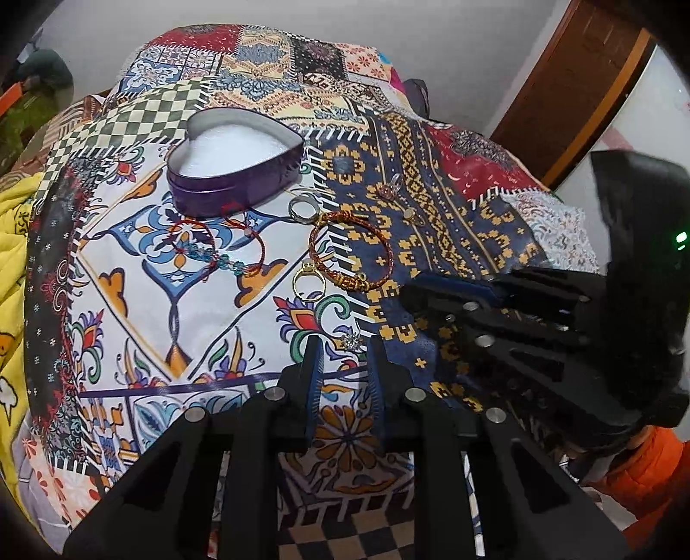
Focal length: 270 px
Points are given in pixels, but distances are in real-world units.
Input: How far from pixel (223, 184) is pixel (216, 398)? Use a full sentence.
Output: From pixel (216, 398) to pixel (223, 184) it is 11.9 cm.
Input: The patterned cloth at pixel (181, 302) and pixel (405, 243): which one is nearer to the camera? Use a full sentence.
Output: Comparing the patterned cloth at pixel (181, 302) and pixel (405, 243), the smaller distance from the camera belongs to the patterned cloth at pixel (181, 302).
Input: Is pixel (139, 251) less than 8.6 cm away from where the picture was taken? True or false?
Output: False
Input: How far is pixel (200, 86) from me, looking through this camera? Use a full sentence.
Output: Looking through the camera, pixel (200, 86) is about 19.5 cm away.
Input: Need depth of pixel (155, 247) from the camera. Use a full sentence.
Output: Relative to the camera, pixel (155, 247) sits at a depth of 13.0 cm.
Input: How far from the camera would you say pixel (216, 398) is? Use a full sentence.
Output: Measured from the camera, pixel (216, 398) is 9.8 cm away.
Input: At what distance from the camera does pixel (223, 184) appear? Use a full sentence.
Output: The camera is separated from pixel (223, 184) by 14.1 cm.
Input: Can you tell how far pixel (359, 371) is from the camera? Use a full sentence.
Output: From the look of it, pixel (359, 371) is 12.9 cm from the camera.
